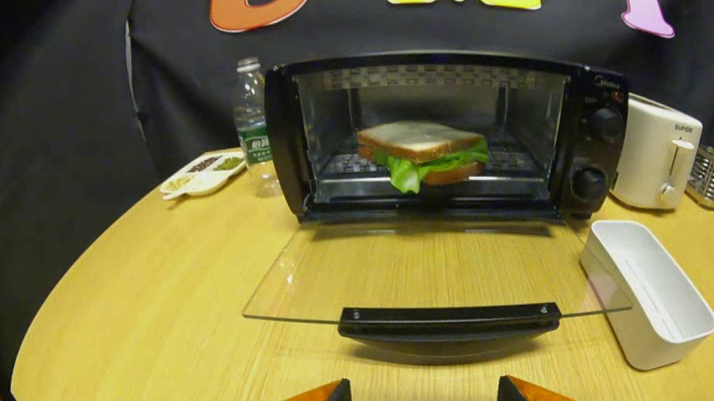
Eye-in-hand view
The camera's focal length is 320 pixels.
The black electric oven at pixel (591, 135) closer than 10 cm to the lens?
No.
From the camera, how far is the empty white tray at pixel (650, 292)? A rough figure will do.
About 17 cm.
Tell me the distance from the viewpoint to the spot at (678, 151). A rough figure will do.
About 23 cm.
Let me know the depth of the spot at (426, 238). A rough figure will do.
About 31 cm.
